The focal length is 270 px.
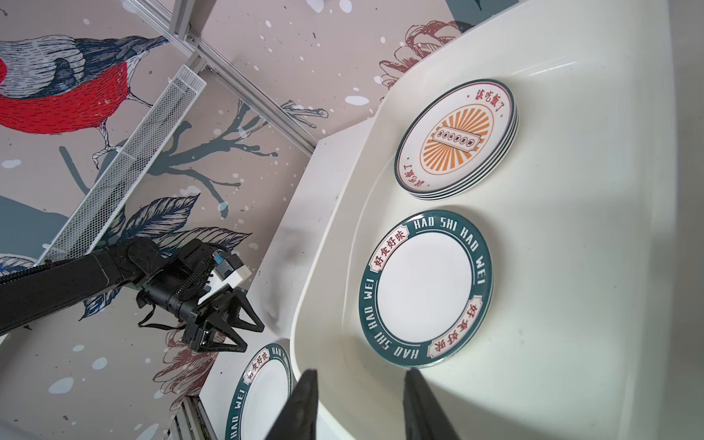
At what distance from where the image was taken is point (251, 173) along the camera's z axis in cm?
80.4

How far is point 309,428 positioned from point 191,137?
2.588 ft

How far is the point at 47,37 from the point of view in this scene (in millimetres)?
560

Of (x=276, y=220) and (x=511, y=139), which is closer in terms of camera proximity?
(x=511, y=139)

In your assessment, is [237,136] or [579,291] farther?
[237,136]

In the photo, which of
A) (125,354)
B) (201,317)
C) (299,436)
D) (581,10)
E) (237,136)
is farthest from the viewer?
(237,136)

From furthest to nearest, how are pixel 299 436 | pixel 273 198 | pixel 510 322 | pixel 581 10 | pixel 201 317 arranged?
pixel 273 198 → pixel 201 317 → pixel 581 10 → pixel 510 322 → pixel 299 436

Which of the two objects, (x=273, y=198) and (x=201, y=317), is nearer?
(x=201, y=317)

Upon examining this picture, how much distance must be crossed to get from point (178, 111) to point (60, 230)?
32.3 cm

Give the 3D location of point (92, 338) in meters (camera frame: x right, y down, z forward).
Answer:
(-0.551, 0.236, 0.595)

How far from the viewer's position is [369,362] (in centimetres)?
34.9

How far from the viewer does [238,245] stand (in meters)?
0.777

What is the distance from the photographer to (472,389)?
9.89 inches

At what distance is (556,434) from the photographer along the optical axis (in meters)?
0.198

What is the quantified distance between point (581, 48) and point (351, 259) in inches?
14.61

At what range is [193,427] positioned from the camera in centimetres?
59.6

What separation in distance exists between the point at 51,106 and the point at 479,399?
2.818 feet

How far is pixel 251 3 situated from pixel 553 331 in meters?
0.704

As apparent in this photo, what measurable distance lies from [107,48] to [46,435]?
0.751 meters

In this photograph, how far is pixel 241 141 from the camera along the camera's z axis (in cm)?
78.7

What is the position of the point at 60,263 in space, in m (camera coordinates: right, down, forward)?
(-0.424, 0.060, 0.411)

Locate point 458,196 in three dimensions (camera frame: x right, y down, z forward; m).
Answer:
(0.144, -0.030, 0.369)

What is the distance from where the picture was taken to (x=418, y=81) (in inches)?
17.62
